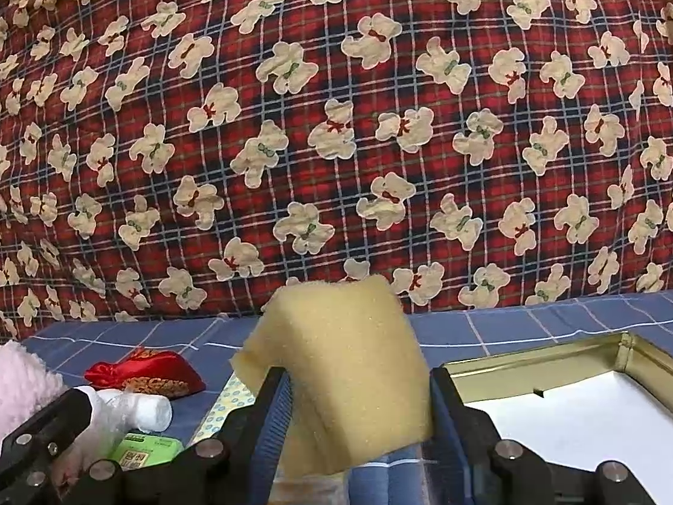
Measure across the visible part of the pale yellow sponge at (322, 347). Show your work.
Actual span ~ 5.6 cm
Edges: (298, 285), (366, 461)
Span in the image = sqrt((366 - 298)**2 + (461 - 285)**2) = 189 px
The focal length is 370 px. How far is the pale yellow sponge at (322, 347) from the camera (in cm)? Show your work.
Depth = focal length * actual span / span in the image = 370 * 5.6 / 189 = 11.0 cm
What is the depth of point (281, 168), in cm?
43.8
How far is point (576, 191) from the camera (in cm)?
45.2
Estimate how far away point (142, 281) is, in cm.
49.2
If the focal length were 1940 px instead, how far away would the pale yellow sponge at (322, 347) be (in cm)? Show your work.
Depth = focal length * actual span / span in the image = 1940 * 5.6 / 189 = 57.5 cm
